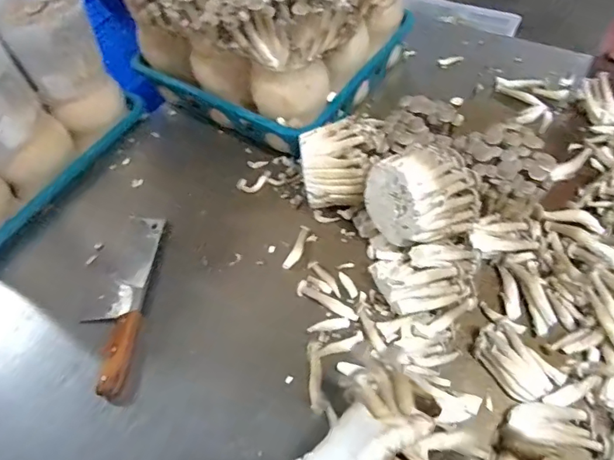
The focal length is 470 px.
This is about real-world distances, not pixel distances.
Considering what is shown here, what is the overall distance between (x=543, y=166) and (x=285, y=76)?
424 millimetres

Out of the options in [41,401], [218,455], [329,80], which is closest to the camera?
[218,455]

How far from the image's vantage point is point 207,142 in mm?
936

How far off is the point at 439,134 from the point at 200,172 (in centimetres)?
43.8

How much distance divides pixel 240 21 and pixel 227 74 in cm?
14.4

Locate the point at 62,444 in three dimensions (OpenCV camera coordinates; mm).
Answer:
(-308, 272, 621)

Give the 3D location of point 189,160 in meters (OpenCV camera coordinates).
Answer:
(-0.222, -0.133, 0.912)

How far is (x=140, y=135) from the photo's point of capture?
0.953 meters

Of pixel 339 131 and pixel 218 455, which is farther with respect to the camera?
pixel 339 131

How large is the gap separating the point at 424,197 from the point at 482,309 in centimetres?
19.8

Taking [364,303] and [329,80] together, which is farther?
[329,80]

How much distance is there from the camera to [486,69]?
38.17 inches

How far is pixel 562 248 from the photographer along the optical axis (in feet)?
2.270

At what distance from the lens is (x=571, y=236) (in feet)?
2.294

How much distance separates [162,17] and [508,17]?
6.557ft

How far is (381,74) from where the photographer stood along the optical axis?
96.9 centimetres

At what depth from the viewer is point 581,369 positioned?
58.7cm

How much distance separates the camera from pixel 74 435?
0.629m

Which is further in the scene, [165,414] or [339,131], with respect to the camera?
[339,131]

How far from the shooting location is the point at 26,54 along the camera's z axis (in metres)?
0.787

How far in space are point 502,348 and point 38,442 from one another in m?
0.608

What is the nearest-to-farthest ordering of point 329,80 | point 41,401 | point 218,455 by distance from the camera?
point 218,455 < point 41,401 < point 329,80

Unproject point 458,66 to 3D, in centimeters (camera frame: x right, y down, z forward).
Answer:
(33.0, -35.5, 99.1)
